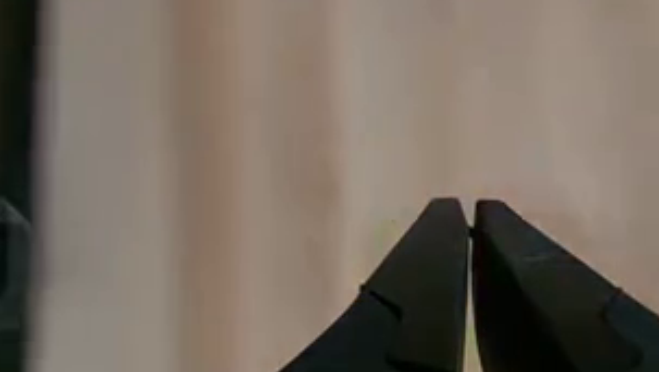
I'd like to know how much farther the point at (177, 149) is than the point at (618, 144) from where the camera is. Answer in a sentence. The additional distance from the camera to the point at (177, 149), beyond the point at (618, 144), is 6.8 cm.
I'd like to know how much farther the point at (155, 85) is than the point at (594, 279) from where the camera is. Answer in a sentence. The additional distance from the camera to the point at (155, 85), beyond the point at (594, 279), is 22.5 cm.
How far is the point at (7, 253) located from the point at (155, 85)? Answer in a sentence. The distance separating the point at (7, 253) and the point at (155, 85) is roughly 8.9 cm.
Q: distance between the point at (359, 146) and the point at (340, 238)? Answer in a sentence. The actual distance between the point at (359, 146) and the point at (340, 238) is close to 3.4 cm.
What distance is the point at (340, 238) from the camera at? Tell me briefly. The point at (340, 238) is at a depth of 26.5 cm.
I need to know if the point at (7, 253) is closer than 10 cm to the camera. no
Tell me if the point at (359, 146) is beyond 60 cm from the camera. no
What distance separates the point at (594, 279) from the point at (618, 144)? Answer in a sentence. The actual distance between the point at (594, 279) and the point at (618, 144) is close to 16.7 cm.
